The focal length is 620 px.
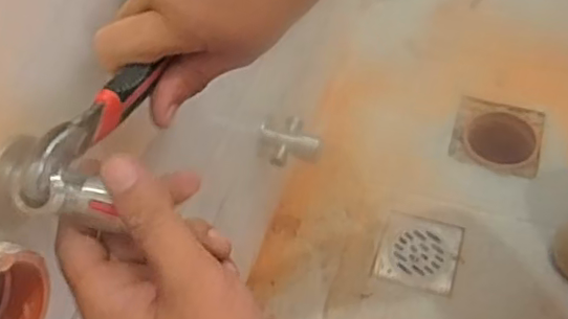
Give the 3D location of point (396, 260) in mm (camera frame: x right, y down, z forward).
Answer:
(145, 131, 787)

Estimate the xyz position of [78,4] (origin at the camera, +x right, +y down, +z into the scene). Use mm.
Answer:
(-103, -77, 327)

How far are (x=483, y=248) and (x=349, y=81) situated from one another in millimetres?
357

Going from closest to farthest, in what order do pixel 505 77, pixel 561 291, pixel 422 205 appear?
pixel 561 291 → pixel 422 205 → pixel 505 77

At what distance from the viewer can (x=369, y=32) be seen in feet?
3.460

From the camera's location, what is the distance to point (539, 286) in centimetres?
74.8

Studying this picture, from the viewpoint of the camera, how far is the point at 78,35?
33.0 centimetres

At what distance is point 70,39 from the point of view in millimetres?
326

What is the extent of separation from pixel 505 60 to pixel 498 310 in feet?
1.507

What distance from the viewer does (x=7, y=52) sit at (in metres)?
0.289

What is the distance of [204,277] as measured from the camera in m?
0.257

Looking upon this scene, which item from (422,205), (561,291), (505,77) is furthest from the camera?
(505,77)

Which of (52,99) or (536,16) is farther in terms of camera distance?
(536,16)

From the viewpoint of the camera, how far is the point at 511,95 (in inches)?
37.77

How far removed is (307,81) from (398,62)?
171mm

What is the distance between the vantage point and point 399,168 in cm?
88.0

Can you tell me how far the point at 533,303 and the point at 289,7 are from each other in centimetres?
56.3

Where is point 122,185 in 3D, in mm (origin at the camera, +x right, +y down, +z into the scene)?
(-69, 12, 275)

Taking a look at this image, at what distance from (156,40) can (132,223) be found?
0.100m

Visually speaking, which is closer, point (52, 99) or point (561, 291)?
point (52, 99)

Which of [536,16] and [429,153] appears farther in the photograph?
[536,16]

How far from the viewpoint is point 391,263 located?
78.5 centimetres

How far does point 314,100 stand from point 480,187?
0.280m
